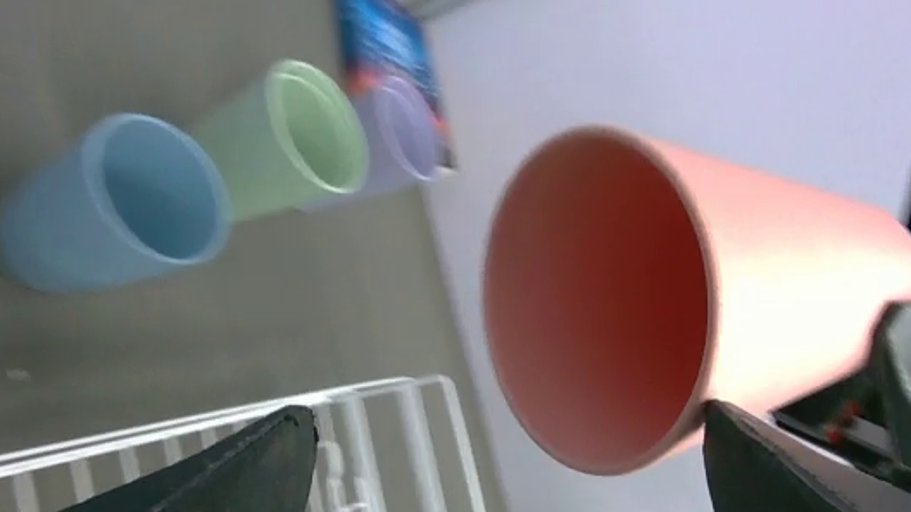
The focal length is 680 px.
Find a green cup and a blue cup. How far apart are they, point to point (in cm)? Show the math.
Green cup: pixel (287, 145), depth ≈ 40.5 cm
Blue cup: pixel (133, 206), depth ≈ 38.1 cm
Offset in the image plane ≈ 9.0 cm
Depth offset = 40.5 - 38.1 = 2.4 cm
Straight-line distance = √(offset in the image plane² + depth offset²) = √(9.0² + 2.4²) = 9.3 cm
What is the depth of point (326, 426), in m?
0.562
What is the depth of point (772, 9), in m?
0.703
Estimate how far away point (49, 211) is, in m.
0.324
